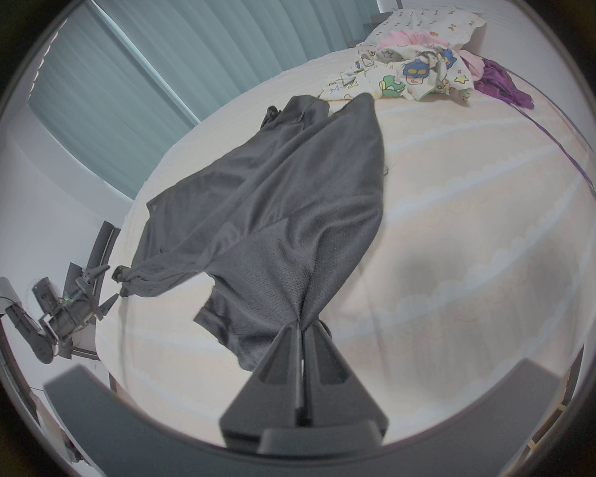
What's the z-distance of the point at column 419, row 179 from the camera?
12.3 cm.
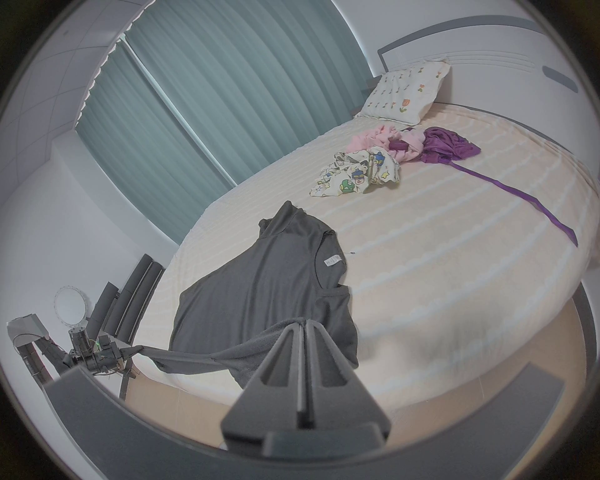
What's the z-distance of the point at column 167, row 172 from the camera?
152.3 cm.
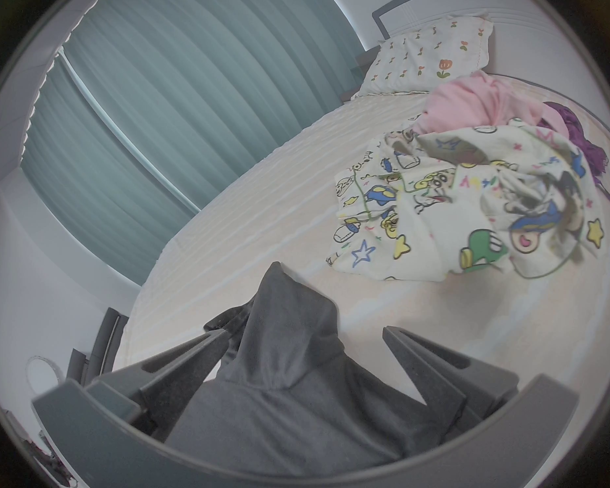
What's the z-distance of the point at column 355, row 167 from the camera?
27.8 cm.
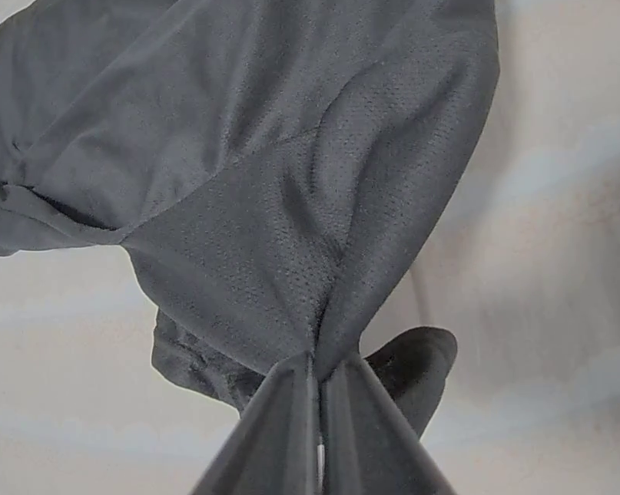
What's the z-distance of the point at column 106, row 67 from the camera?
22.6 cm.
